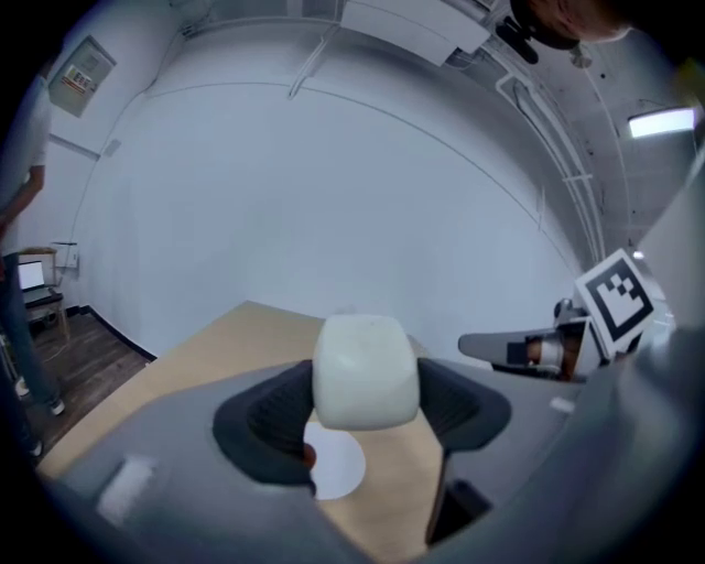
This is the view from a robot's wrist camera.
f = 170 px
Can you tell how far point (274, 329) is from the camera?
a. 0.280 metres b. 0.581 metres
b. 0.581 metres
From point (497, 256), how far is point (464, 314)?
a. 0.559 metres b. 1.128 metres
a. 0.559 metres
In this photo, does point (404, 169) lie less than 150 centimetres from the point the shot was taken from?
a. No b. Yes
b. Yes
